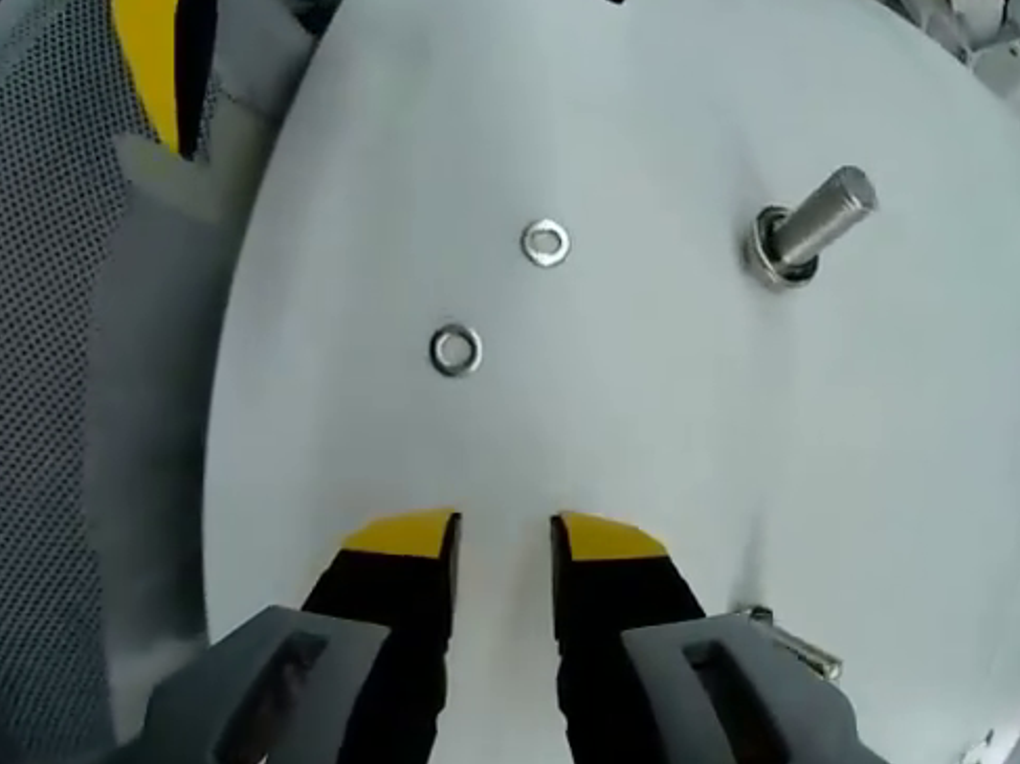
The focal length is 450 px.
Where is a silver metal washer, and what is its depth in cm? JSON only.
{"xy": [455, 344], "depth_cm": 16.1}
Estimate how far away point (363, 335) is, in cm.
16.3
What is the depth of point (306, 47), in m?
0.21
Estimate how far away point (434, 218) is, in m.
0.18
